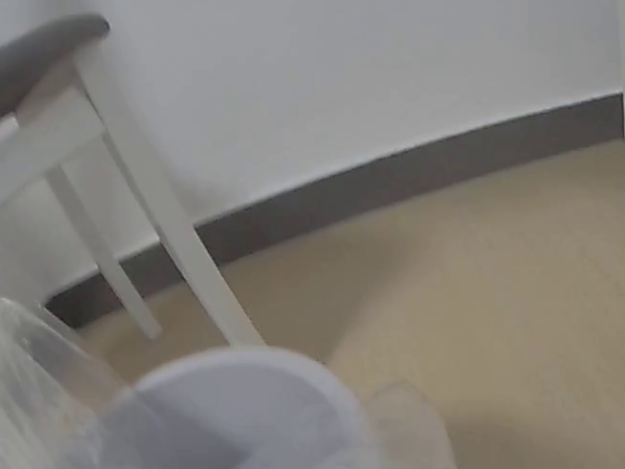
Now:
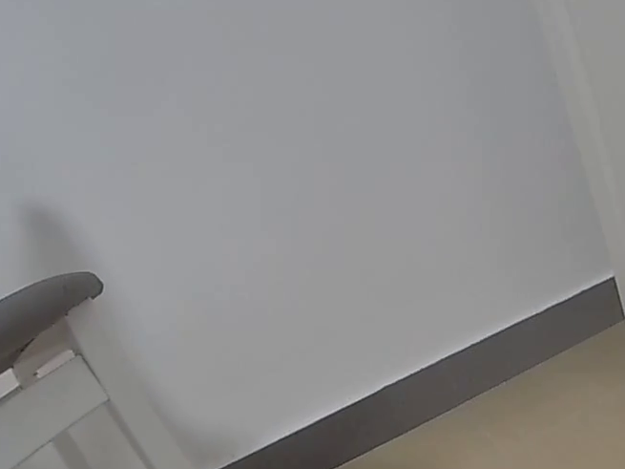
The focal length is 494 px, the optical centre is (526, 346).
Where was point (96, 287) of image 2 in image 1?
[103, 28]
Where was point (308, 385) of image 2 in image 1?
[304, 145]
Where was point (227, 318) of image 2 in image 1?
[231, 71]
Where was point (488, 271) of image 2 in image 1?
[501, 59]
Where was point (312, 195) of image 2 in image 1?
out of view
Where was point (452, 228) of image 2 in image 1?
[472, 9]
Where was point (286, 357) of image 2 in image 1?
[286, 115]
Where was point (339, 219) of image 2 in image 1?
out of view
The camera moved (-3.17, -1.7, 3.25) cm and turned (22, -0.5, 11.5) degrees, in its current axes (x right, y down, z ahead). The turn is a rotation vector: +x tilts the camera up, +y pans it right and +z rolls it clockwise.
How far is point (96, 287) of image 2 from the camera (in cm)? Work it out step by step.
Match in image 1: (103, 28)
Lens distortion: too large to triangulate
Depth by eye ≈ 28.5 cm
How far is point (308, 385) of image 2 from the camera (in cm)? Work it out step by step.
Match in image 1: (304, 145)
Lens distortion: too large to triangulate
Depth by eye ≈ 75.6 cm
